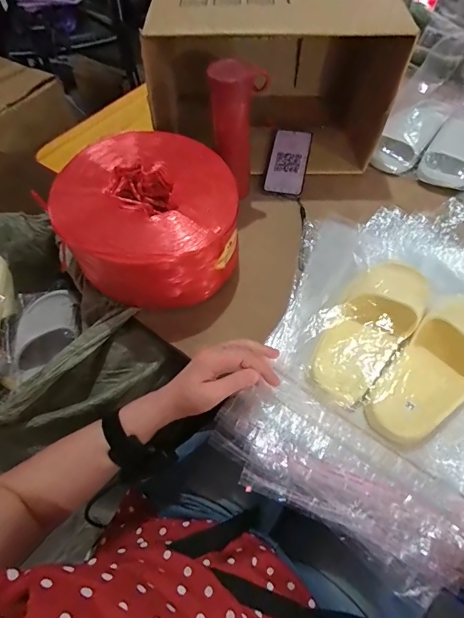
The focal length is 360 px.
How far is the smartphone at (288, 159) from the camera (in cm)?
72.5
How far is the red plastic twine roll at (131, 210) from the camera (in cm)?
58.8
